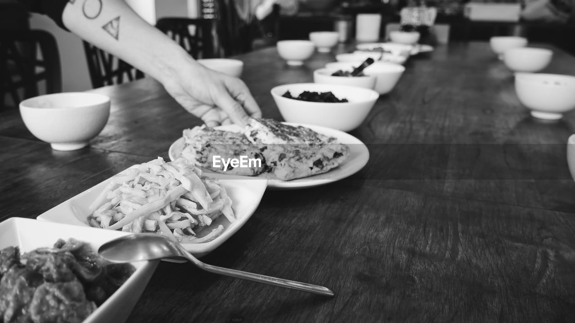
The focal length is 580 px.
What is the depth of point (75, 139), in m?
0.75
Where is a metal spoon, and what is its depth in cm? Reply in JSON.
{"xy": [174, 249], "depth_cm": 42.1}
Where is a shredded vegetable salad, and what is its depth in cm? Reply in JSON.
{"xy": [162, 201], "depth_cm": 51.9}
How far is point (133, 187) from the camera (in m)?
0.55
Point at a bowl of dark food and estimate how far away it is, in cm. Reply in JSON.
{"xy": [324, 104], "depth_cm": 79.7}
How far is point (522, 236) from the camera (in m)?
0.55
